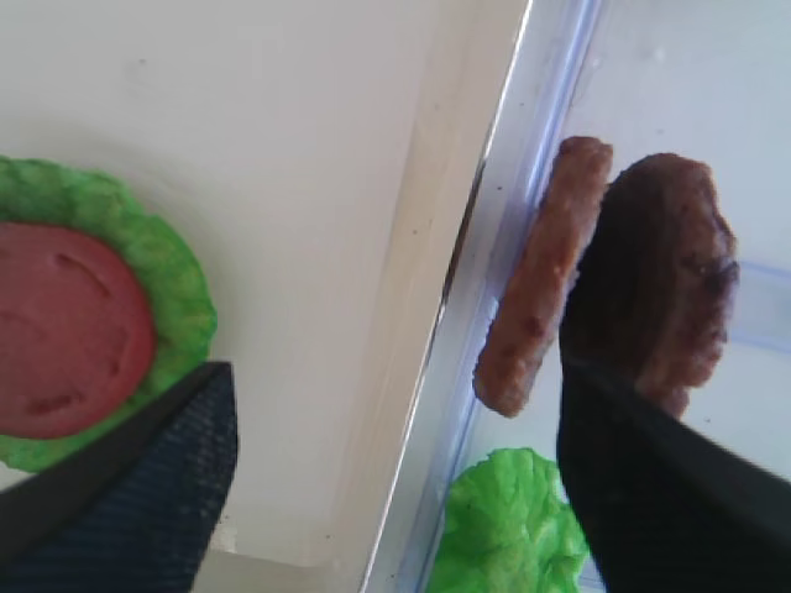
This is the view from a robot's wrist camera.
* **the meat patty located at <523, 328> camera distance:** 15.3 cm
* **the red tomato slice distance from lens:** 21.7 cm
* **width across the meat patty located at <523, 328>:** 1.4 cm
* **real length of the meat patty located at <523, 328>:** 8.0 cm
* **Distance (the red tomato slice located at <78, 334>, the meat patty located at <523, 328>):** 15.9 cm
